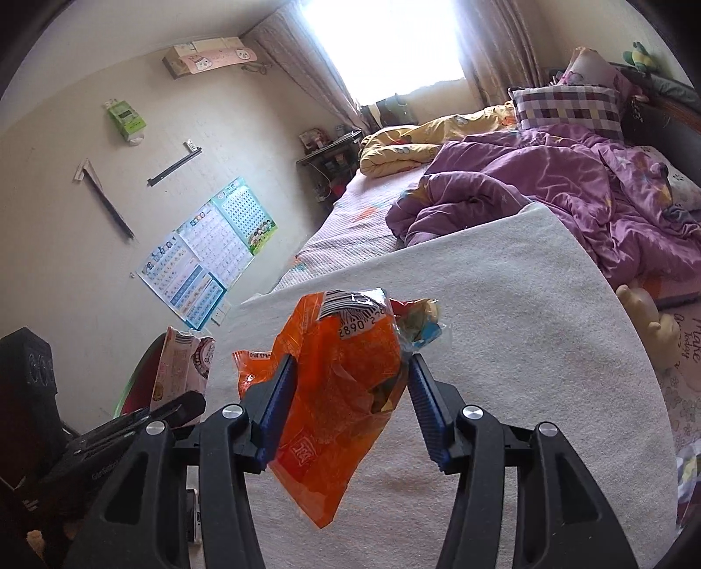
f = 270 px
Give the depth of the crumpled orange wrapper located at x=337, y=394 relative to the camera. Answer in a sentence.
The range from the camera to the crumpled orange wrapper located at x=337, y=394 is 0.109 meters.
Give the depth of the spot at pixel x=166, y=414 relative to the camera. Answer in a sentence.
The range from the camera to the spot at pixel x=166, y=414 is 0.130 meters.
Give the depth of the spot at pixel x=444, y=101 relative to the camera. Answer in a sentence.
The range from the camera to the spot at pixel x=444, y=101 is 1.988 meters.
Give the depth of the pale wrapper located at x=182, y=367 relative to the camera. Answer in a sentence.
The range from the camera to the pale wrapper located at x=182, y=367 is 0.161 meters.
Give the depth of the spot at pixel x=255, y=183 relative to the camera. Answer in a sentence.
The range from the camera to the spot at pixel x=255, y=183 is 2.069 meters.
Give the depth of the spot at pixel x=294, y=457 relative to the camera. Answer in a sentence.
The range from the camera to the spot at pixel x=294, y=457 is 0.110 meters.
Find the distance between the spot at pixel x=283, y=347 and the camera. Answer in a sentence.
The spot at pixel x=283, y=347 is at a depth of 0.124 meters.
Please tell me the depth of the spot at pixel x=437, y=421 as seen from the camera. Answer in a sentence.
The range from the camera to the spot at pixel x=437, y=421 is 0.071 meters.
